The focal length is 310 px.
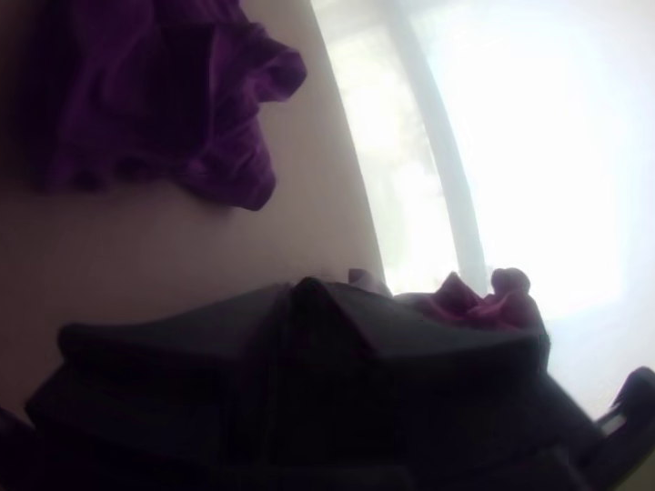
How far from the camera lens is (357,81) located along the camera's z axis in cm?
64.3

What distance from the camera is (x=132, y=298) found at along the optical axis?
12.8 cm

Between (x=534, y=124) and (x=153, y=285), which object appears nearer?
(x=153, y=285)

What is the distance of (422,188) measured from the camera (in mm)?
625

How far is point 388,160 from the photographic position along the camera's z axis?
2.102 feet

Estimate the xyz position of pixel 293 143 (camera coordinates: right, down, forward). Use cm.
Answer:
(-3.5, -10.6, 31.0)

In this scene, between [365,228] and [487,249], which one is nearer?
[365,228]

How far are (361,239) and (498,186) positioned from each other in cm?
34.6

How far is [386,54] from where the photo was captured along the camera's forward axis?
0.611 m

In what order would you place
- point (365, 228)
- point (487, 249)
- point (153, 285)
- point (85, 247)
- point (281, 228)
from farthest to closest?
1. point (487, 249)
2. point (365, 228)
3. point (281, 228)
4. point (153, 285)
5. point (85, 247)

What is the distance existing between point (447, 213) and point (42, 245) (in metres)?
0.643

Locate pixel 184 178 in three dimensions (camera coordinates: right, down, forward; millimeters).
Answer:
(-84, -38, 167)

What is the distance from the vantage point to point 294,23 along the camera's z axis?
15.14 inches

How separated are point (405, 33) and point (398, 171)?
33.8cm

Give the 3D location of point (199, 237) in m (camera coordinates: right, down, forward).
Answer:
(-0.076, -0.003, 0.177)

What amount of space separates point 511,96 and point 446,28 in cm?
21.9

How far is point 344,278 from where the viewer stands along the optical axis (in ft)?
1.202

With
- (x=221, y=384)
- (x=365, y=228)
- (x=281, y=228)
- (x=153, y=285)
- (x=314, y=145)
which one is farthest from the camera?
(x=365, y=228)

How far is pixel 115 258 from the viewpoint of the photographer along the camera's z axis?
4.81 inches

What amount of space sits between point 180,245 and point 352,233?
27.9 cm

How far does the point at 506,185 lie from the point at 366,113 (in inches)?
13.55

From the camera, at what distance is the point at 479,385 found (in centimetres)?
3.9
